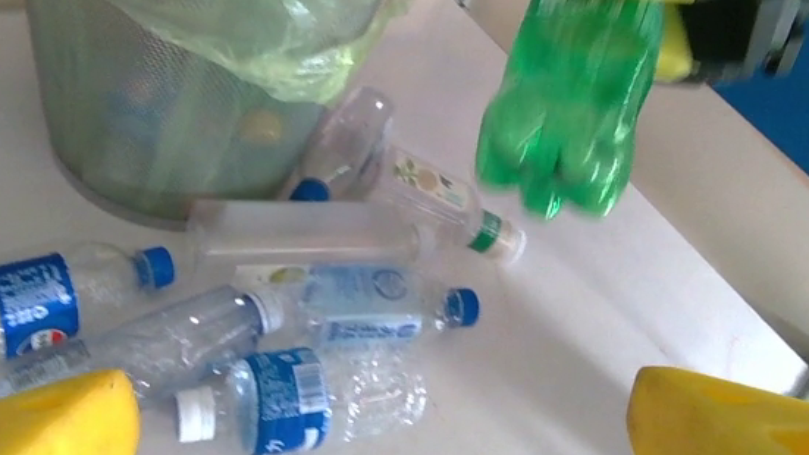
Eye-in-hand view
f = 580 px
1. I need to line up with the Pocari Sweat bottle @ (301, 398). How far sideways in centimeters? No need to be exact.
Around 5 centimetres to the left.
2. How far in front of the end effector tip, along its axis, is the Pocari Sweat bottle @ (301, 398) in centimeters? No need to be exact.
Something like 19 centimetres.
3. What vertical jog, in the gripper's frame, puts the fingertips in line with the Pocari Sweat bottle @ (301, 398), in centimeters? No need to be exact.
Go 20 centimetres down.
